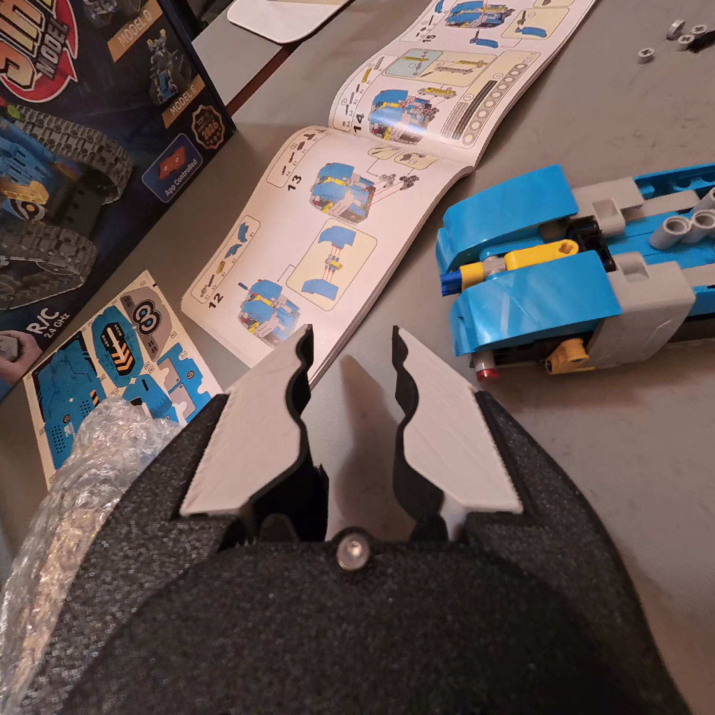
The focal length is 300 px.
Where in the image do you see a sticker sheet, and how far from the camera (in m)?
[116,367], 0.217 m

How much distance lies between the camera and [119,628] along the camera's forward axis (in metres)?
0.05

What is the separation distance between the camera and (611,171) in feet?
0.54

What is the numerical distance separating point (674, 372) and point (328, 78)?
332 millimetres

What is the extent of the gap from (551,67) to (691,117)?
91mm

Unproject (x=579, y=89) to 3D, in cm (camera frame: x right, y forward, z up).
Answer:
(14.0, 19.0, 16.9)

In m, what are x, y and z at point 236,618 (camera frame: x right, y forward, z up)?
(-0.018, 0.044, -0.038)

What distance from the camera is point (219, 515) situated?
0.06m

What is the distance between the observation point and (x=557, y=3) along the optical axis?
0.708 ft

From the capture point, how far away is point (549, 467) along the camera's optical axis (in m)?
0.07

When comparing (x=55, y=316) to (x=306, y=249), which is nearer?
(x=306, y=249)

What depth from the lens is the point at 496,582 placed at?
48 mm

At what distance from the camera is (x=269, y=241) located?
20.6 cm

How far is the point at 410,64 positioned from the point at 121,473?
0.32 meters

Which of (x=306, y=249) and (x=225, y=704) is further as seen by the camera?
(x=306, y=249)

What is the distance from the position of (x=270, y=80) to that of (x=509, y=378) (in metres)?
0.35

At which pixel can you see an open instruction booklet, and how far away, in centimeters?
(309,232), 19.6 centimeters

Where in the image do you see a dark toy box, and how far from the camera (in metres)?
[77,155], 0.201 metres

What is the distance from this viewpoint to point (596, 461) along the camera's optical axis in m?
0.12

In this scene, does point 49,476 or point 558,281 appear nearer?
point 558,281
